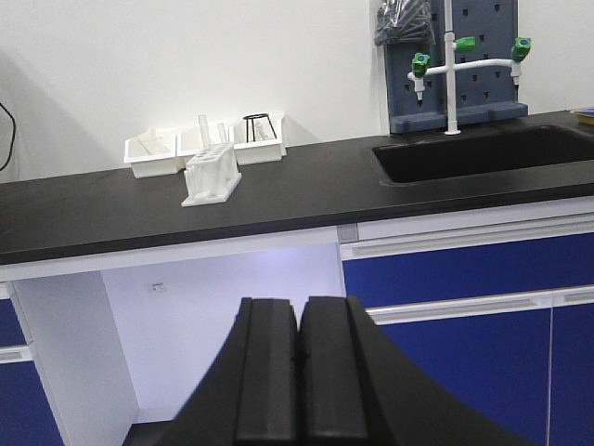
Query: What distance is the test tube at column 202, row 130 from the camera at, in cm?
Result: 106.6 cm
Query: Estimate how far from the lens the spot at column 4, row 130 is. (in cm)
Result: 156.1 cm
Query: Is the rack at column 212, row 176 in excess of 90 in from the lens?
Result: No
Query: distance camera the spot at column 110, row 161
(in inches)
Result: 62.5 in
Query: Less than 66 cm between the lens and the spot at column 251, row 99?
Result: No
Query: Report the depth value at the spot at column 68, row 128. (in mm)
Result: 1554 mm
